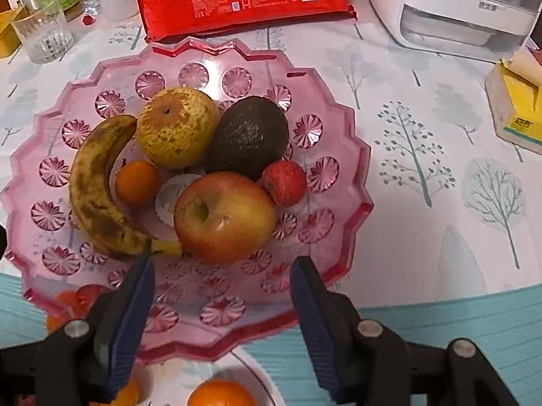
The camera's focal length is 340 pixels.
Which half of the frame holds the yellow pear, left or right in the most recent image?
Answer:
left
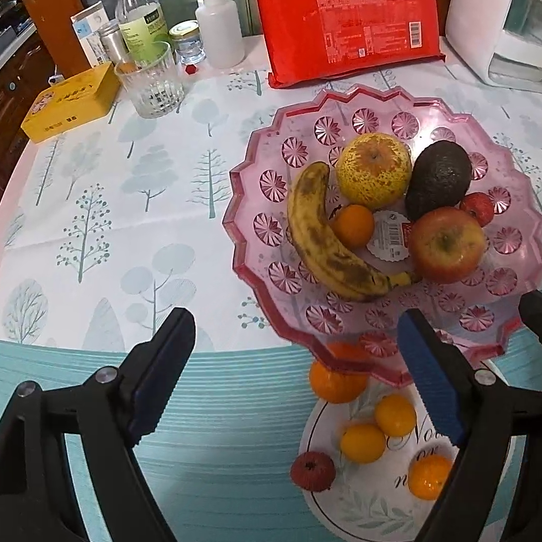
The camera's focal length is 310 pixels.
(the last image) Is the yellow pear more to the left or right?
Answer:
right
